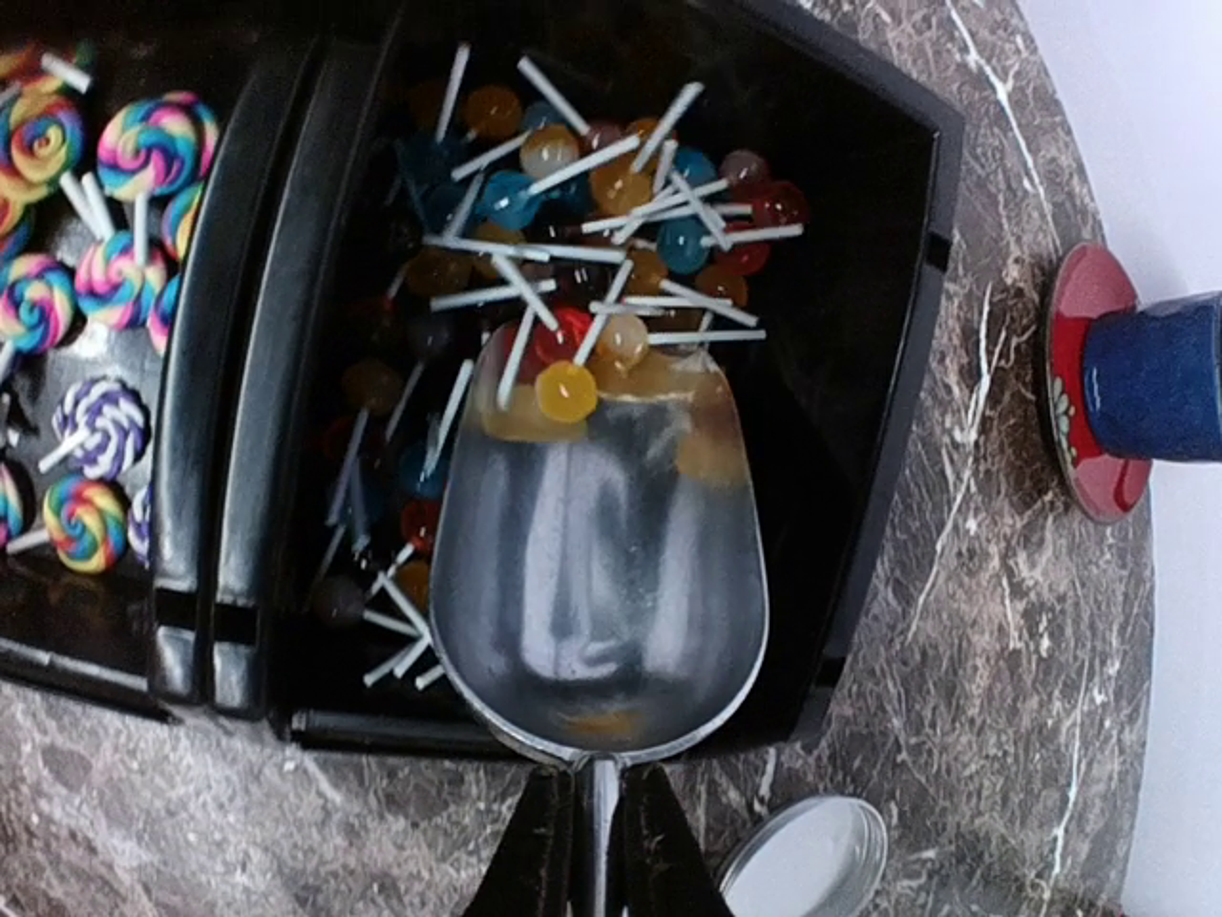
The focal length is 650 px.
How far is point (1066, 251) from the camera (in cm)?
29.6
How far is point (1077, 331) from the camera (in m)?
0.282
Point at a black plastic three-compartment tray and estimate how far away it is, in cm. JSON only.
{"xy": [846, 297], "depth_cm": 13.3}
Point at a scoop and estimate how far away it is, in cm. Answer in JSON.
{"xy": [600, 593], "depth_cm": 12.6}
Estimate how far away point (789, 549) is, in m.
0.139
